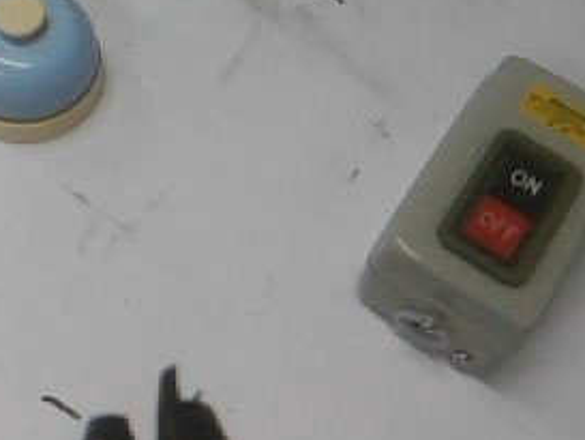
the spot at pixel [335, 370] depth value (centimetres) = 39
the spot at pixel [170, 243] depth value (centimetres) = 40
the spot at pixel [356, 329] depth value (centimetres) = 40
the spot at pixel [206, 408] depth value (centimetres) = 37
